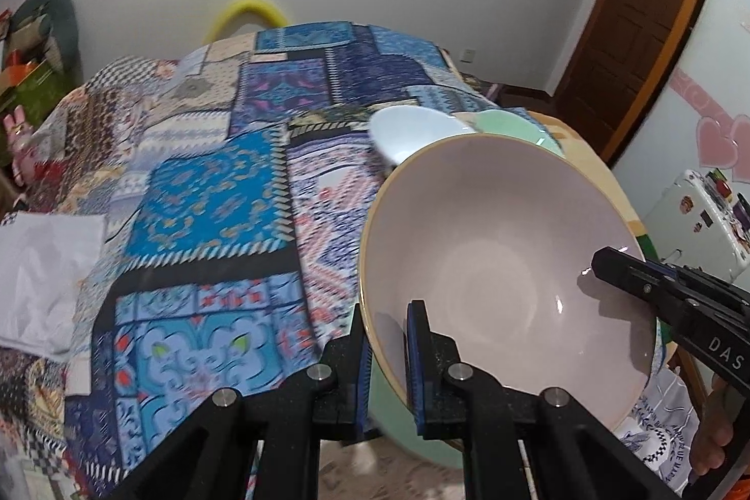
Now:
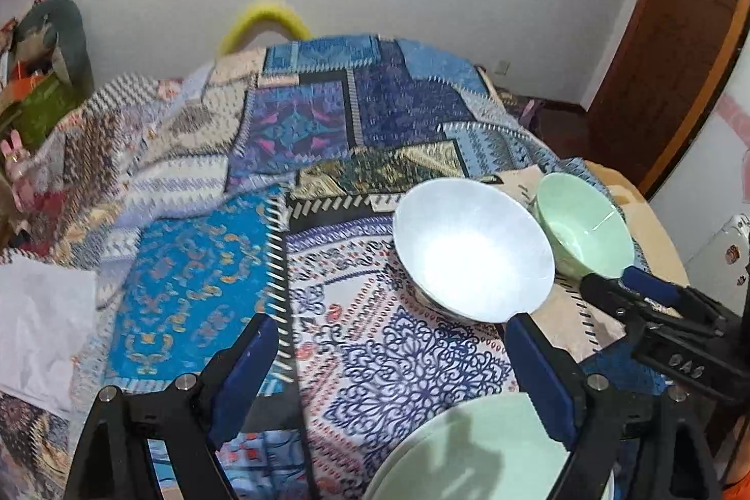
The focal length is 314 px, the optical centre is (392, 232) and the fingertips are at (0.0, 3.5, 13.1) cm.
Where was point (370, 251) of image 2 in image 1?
[352, 153]
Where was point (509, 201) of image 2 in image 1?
[456, 121]
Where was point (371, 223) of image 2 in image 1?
[352, 136]
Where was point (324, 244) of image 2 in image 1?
[316, 151]
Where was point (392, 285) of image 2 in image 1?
[370, 173]
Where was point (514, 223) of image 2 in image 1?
[461, 131]
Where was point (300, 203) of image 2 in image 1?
[298, 127]
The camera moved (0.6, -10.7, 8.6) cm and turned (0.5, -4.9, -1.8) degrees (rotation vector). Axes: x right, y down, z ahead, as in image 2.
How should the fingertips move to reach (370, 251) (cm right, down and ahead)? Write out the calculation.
In image 1: (352, 153)
Lens distortion: small
Without the rotation = (352, 153) rotated by (-0.5, 4.9, 1.8) degrees = (382, 156)
Parallax in y = 156 - 251 = -95 px
Pixels from centre = 156 - 232 = -76 px
Depth = (focal length * move down - pixels from centre * move ahead) / parallax = (314 * (-10.7) - (-76) * 8.6) / (-95) = (-3359.8 - (-653.6)) / (-95) = -2706.2 / (-95) = 28.5 cm
Right of the camera = (x - centre x) * depth / focal length = (370 - 392) * 28.5 / 314 = -2.0 cm
Down from the camera = (y - centre y) * depth / focal length = (251 - 232) * 28.5 / 314 = 1.7 cm
From the fingertips = (right, down, depth) - fingertips = (-2.0, 1.7, 28.5) - (0.0, 3.5, 13.1) = (-2.0, -1.8, 15.4) cm
Would closing now pinch that exact spot? no
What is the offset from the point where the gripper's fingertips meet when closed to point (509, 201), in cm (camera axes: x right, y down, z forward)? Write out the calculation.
In image 1: (456, 121)
Lens distortion: too large to triangulate
Depth by eye ~ 28.8 cm
Right of the camera ~ 11.4 cm
Down from the camera ~ -3.0 cm
From the fingertips = (right, down, depth) - fingertips = (11.4, -3.0, 28.8) - (0.0, 3.5, 13.1) = (11.4, -6.5, 15.7) cm
Would closing now pinch that exact spot? no
